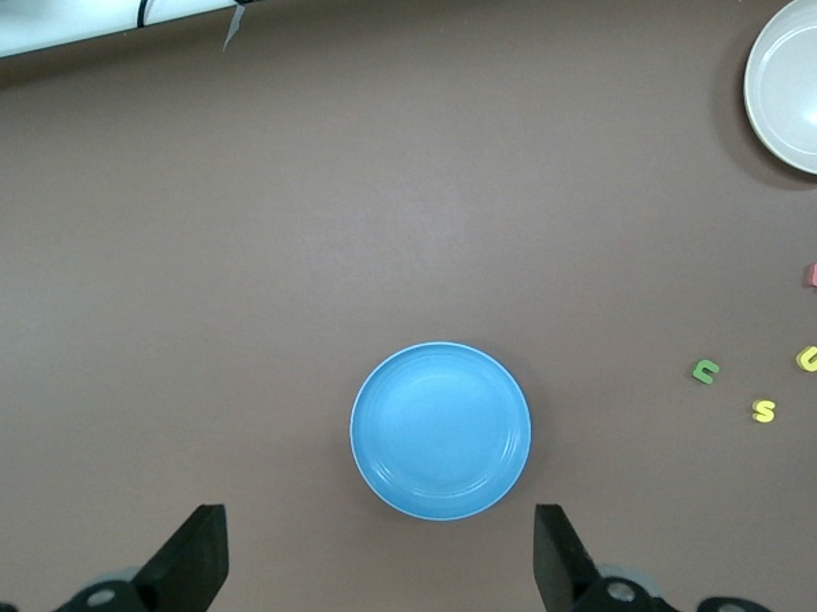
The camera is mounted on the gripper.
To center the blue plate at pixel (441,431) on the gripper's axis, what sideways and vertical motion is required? 4 centimetres right; 10 centimetres down.
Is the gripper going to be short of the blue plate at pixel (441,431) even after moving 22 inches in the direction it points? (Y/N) N.
